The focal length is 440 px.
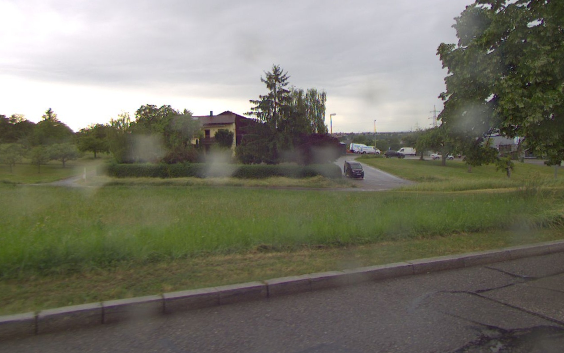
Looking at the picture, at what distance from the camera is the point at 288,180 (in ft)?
160

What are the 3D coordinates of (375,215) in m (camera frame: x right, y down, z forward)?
(1.71, 0.68, 8.28)

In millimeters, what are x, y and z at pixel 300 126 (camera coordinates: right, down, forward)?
(2486, -6694, 60894)

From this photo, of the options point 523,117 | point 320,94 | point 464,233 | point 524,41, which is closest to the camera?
point 464,233

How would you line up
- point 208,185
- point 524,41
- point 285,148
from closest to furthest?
point 524,41, point 208,185, point 285,148

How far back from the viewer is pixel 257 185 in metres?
42.2

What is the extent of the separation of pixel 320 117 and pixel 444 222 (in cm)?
5670

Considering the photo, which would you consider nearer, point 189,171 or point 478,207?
point 478,207

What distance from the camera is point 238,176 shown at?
48685 mm

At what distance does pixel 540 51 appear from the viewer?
11.9 m

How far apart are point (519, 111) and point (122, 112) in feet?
182

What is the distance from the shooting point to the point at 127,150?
5919 cm

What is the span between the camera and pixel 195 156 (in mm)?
57289

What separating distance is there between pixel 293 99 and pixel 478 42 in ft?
162

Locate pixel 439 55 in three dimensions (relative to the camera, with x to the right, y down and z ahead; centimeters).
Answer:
(560, -414, 1567)

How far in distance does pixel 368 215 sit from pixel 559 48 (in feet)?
26.6

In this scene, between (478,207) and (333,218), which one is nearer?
(333,218)

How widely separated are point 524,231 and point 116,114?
5796 cm

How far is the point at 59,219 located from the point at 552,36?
14.1m

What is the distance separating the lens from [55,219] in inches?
403

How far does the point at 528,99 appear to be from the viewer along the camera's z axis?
1142 centimetres

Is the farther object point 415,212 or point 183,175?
point 183,175

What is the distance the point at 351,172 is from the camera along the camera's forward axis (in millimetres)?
57384
